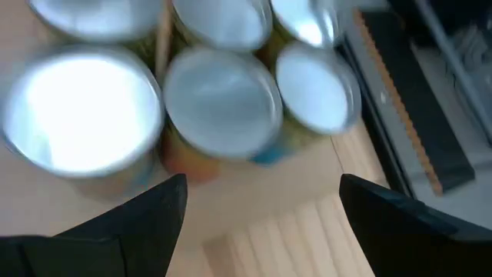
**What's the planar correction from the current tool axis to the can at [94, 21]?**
It's 9.1 centimetres to the left and 6.9 centimetres up.

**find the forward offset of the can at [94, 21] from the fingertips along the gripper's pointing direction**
About 5.2 centimetres, forward only.

